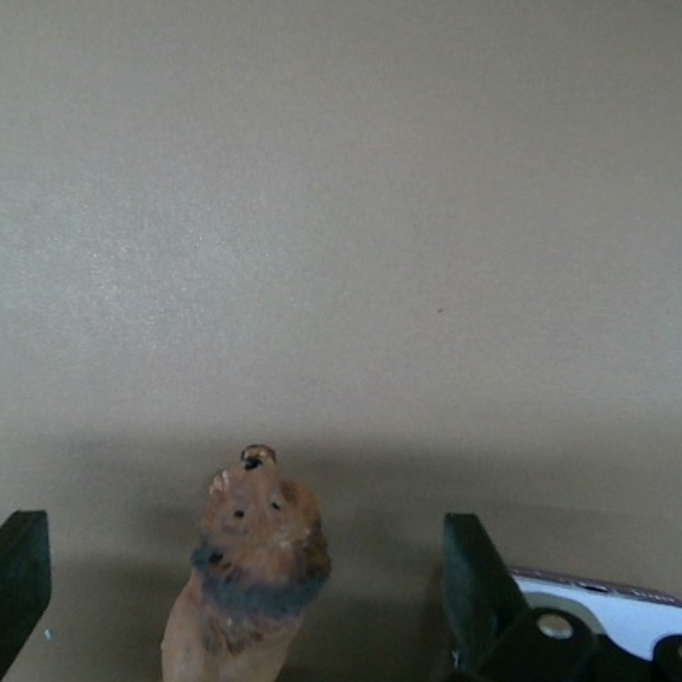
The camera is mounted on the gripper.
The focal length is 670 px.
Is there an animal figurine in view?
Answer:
Yes, there is.
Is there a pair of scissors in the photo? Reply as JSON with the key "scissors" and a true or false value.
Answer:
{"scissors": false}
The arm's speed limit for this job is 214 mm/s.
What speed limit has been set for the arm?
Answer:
214 mm/s
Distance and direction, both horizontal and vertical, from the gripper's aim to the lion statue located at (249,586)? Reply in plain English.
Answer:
0.1 cm right and 0.9 cm down to line up with the lion statue located at (249,586).
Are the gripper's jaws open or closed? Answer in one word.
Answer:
Open
